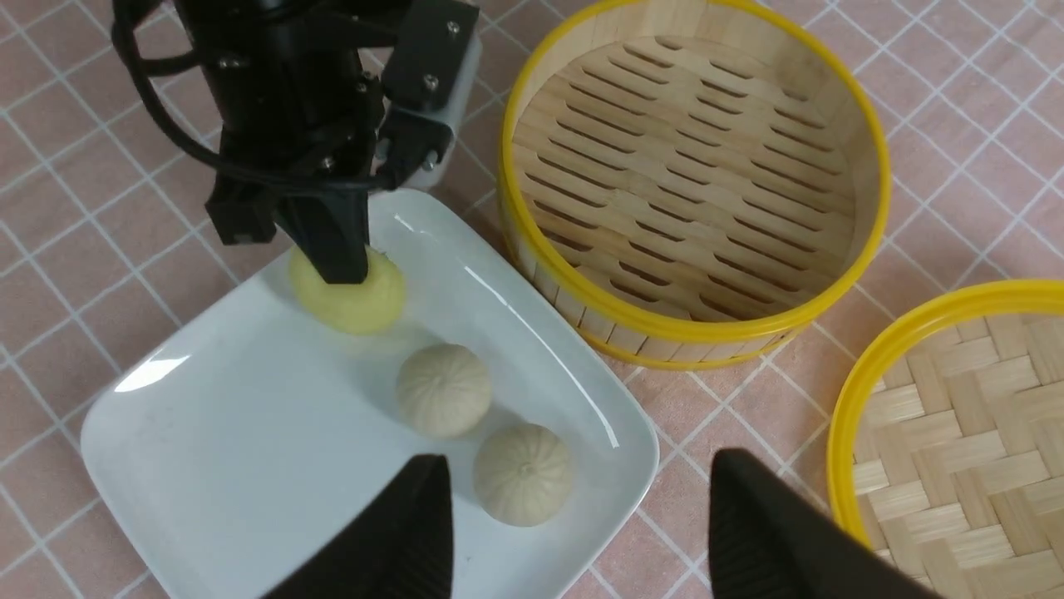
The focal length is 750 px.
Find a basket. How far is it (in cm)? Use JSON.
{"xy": [696, 173], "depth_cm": 47.3}
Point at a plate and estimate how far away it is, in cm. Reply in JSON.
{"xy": [249, 442], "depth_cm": 41.8}
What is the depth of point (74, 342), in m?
0.432
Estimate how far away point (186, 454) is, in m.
0.413
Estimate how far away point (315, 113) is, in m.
0.309
